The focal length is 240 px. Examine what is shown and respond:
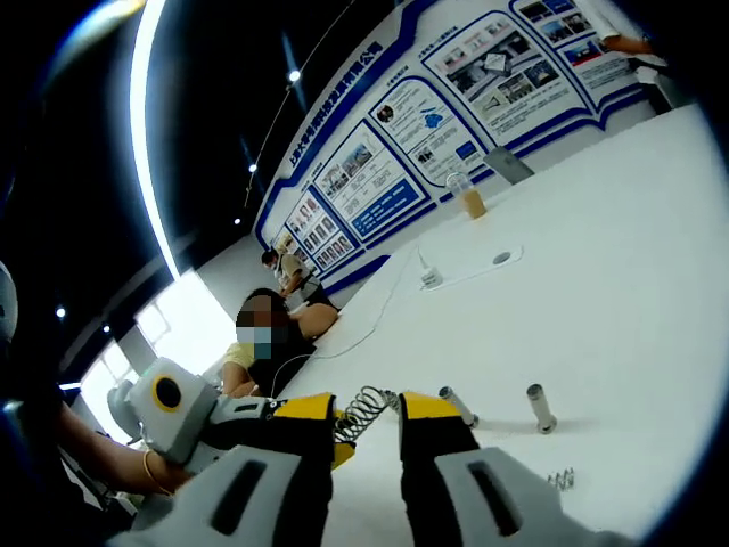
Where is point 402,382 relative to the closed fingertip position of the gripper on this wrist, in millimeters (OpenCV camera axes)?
(45, 82, 195)

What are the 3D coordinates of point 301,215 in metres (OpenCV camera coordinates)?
(-1.035, -1.010, 3.487)

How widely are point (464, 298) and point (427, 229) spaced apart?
223.9 cm

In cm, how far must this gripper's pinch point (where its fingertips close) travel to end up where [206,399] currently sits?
14.5

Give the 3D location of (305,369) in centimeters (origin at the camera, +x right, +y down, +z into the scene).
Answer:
(-18.2, 25.5, 64.6)

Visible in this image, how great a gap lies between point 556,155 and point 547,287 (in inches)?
76.23

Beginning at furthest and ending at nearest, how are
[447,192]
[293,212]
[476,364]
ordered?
[293,212] → [447,192] → [476,364]

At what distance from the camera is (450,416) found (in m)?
0.078

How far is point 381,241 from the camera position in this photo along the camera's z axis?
9.763 ft

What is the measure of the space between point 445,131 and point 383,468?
2236 mm

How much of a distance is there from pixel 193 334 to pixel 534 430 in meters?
4.966

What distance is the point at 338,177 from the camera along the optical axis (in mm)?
2673

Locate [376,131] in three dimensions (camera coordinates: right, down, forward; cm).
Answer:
(7.7, -149.9, 205.9)

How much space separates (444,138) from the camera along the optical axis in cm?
176.8

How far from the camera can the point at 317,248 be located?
3.797 meters

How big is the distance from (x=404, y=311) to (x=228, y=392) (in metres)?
0.585

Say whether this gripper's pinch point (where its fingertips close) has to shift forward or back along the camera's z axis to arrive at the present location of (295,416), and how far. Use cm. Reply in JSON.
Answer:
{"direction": "back", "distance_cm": 4.9}

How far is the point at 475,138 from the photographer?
5.306ft

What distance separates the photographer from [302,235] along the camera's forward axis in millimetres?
3777

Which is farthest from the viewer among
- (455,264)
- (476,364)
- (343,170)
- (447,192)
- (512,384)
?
(343,170)

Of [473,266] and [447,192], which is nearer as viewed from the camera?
[473,266]

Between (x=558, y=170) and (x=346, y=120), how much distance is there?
223.8 cm

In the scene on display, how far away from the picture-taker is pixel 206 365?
3582 millimetres

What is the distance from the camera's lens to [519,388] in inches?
7.03

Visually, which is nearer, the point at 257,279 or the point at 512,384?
the point at 512,384

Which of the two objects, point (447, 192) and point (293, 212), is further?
point (293, 212)

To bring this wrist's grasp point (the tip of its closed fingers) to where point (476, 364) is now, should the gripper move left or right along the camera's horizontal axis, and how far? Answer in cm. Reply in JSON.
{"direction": "right", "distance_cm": 12.3}
